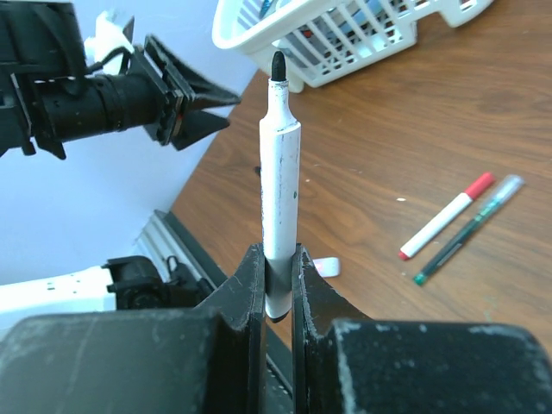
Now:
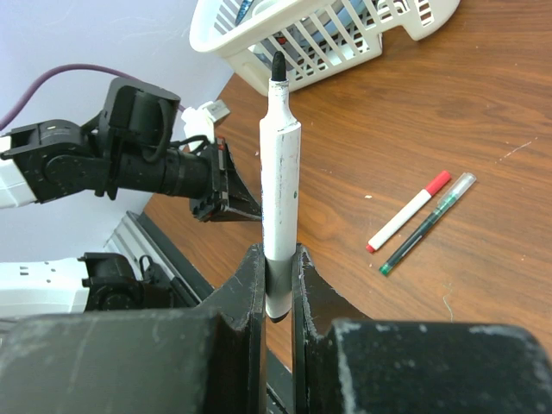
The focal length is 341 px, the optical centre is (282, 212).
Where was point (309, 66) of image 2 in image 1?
[336, 59]
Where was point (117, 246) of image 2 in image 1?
[146, 245]
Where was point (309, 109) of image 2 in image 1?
[336, 104]
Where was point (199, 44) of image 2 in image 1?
[222, 41]
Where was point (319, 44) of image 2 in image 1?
[347, 35]
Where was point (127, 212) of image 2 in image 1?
[154, 211]
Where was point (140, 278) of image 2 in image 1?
[167, 278]
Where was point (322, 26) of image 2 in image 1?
[350, 16]
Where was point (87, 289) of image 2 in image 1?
[113, 294]
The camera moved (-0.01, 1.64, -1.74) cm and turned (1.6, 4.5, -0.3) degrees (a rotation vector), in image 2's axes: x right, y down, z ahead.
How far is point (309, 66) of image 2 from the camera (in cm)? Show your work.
In image 1: (336, 59)
Lens distortion: small
With the camera's turn undone = (336, 59) rotated by (-1.6, -4.5, 0.3) degrees = (309, 72)
Parallax in y = 72 - 66 = 6 px, too small to triangulate
Depth by eye ≈ 53.3 cm
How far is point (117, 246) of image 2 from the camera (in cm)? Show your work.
In image 1: (146, 245)
Lens distortion: small
With the camera's turn undone = (146, 245) rotated by (-1.6, -4.5, 0.3) degrees = (113, 255)
Parallax in y = 255 - 246 = 9 px, too small to triangulate
Depth by eye ≈ 71.9 cm
